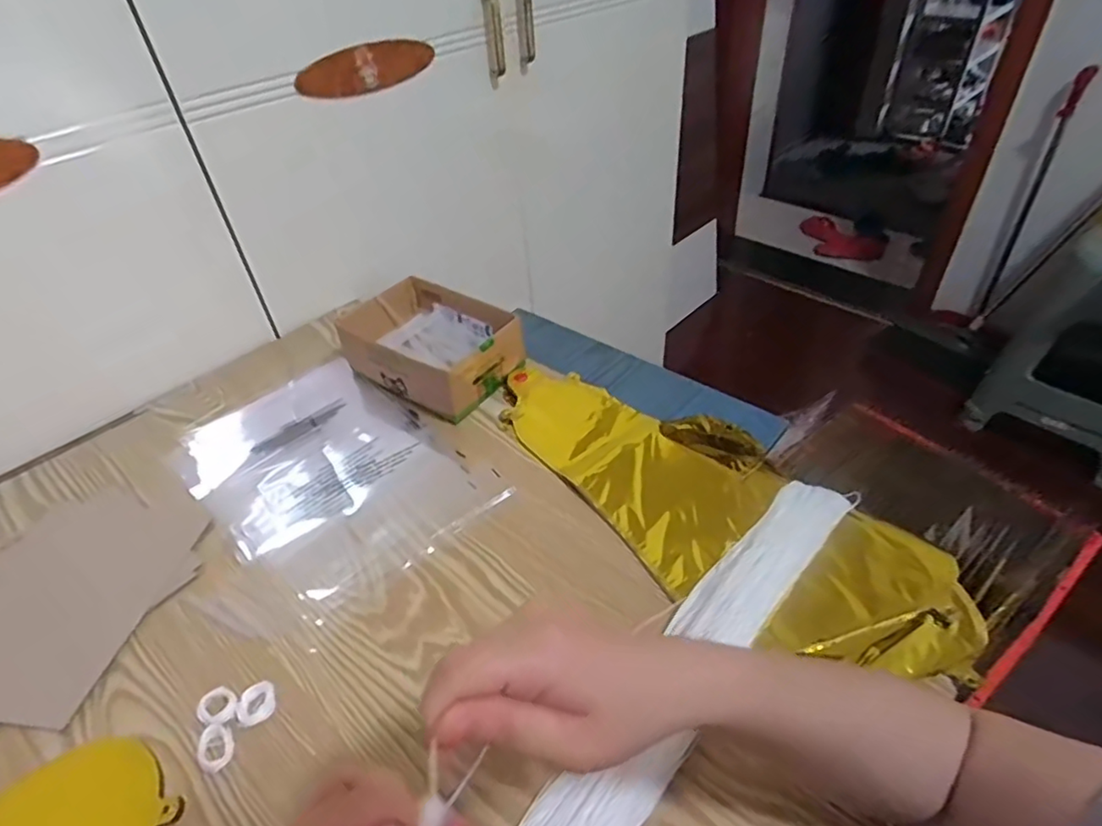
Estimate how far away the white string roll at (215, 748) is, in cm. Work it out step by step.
Endpoints: (214, 723), (214, 773)
Real size ≈ 3.4 cm
Size in the image = 773 − 723 = 50 px
Focal length ≈ 600 px
Depth = focal length × real size ÷ size in the image = 600 × 3.4 ÷ 50 = 40.8 cm
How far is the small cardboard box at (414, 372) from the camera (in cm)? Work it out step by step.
Endpoints: (347, 312), (502, 383)
Real size ≈ 19.4 cm
Size in the image = √((502 − 347)² + (383 − 312)²) = 170 px
Depth = focal length × real size ÷ size in the image = 600 × 19.4 ÷ 170 = 68.5 cm
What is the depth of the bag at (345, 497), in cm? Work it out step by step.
Endpoints: (206, 612), (485, 464)
Real size ≈ 31.3 cm
Size in the image = √((485 − 206)² + (612 − 464)²) = 316 px
Depth = focal length × real size ÷ size in the image = 600 × 31.3 ÷ 316 = 59.4 cm
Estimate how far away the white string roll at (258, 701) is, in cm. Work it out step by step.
Endpoints: (256, 683), (256, 724)
Real size ≈ 3.0 cm
Size in the image = 724 − 683 = 41 px
Depth = focal length × real size ÷ size in the image = 600 × 3.0 ÷ 41 = 43.9 cm
